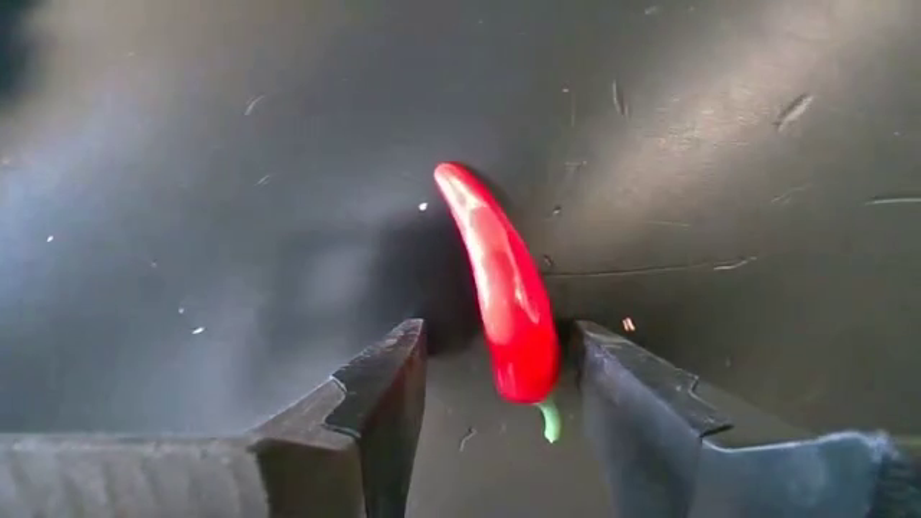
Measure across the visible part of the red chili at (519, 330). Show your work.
Actual span ≈ 6.5 cm
Edge pixels: (472, 172), (552, 441)
Span in pixels = √((552 - 472)² + (441 - 172)²) = 281 px
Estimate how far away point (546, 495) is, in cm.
11.3
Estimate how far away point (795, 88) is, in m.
0.097
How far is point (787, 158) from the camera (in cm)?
9.9
